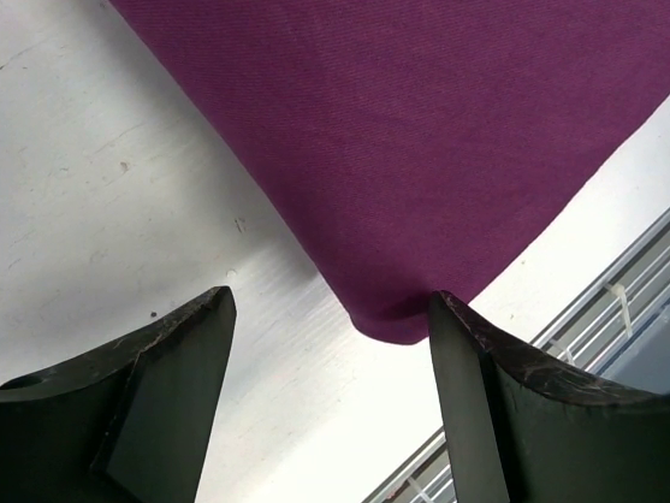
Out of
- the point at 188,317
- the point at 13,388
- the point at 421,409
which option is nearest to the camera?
the point at 13,388

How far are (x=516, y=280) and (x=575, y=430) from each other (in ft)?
0.79

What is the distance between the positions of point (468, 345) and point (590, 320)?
31.1 centimetres

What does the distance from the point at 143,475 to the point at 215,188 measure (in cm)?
10.2

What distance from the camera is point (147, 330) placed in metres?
0.11

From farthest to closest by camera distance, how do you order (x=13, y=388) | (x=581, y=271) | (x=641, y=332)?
(x=641, y=332) → (x=581, y=271) → (x=13, y=388)

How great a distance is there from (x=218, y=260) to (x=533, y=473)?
137 millimetres

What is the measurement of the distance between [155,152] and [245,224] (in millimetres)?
42

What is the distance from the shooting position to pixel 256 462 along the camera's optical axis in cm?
23.4

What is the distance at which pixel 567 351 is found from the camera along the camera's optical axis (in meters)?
0.36

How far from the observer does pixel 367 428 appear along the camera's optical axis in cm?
26.6

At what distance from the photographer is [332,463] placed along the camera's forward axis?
0.26 m

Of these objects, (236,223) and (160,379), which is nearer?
(160,379)

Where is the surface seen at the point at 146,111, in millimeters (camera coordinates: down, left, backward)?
(-43, 58, -146)

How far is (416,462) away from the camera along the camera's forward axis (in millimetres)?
315

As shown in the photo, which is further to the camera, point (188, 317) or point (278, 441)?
point (278, 441)

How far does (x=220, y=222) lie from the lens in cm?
17.3

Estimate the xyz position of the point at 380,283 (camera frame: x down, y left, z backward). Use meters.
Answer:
(0.012, -0.017, -0.171)

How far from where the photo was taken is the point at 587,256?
308mm

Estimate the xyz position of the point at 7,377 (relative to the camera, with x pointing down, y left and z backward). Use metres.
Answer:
(0.042, 0.109, -0.158)

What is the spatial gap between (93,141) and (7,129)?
21 mm

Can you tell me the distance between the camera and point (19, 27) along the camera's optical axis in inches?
4.87

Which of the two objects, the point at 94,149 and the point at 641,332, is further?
the point at 641,332
